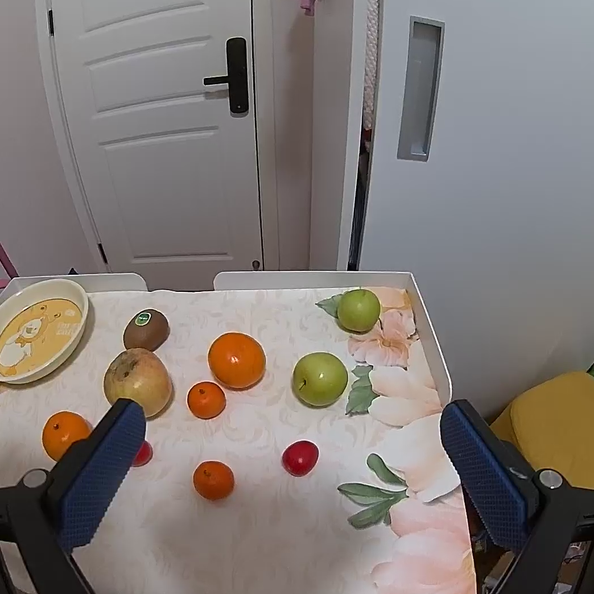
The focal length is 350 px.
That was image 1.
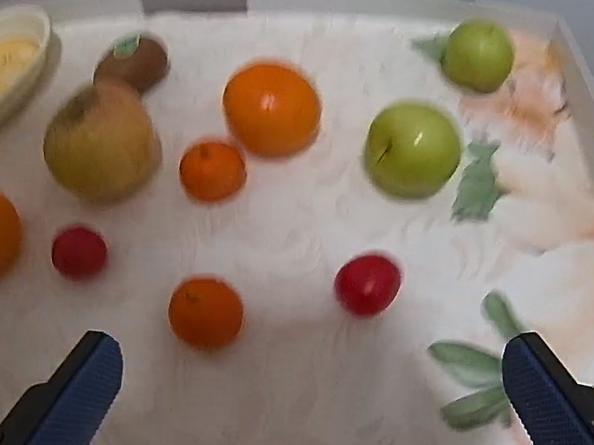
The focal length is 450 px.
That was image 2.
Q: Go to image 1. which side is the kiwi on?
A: left
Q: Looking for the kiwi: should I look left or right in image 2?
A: left
